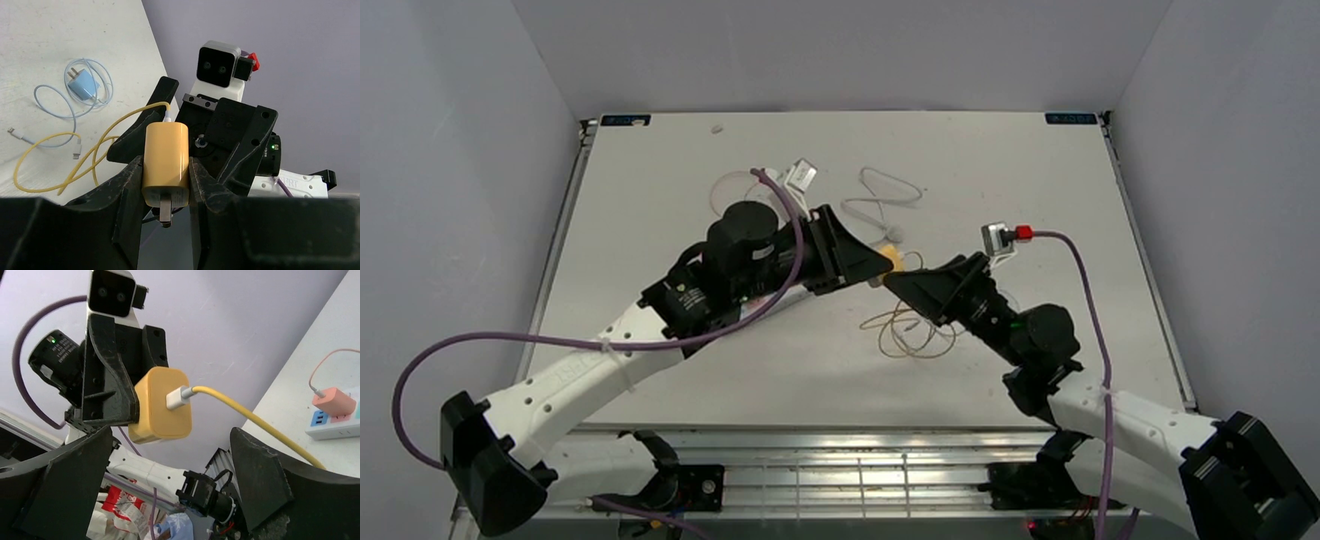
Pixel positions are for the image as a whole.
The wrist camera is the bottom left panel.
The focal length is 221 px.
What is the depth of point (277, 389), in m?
0.681
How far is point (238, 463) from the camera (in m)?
0.130
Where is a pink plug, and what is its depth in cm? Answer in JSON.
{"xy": [333, 400], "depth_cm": 33.6}
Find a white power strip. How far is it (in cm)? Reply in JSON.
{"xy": [338, 426], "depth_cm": 35.1}
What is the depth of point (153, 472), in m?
0.522
